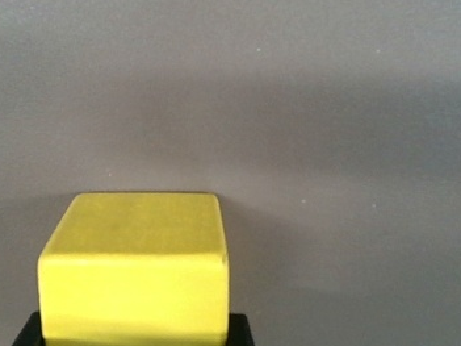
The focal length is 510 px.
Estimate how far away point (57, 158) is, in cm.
17.0
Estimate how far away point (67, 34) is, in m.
0.159
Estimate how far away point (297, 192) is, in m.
0.170
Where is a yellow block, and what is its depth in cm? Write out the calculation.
Pixel: (133, 266)
Opposite edges: (40, 302), (227, 302)
Apparent size = 227 − 40 = 187 px
True size ≈ 4.8 cm
Depth = focal length × true size / apparent size = 510 × 4.8 / 187 = 13.1 cm
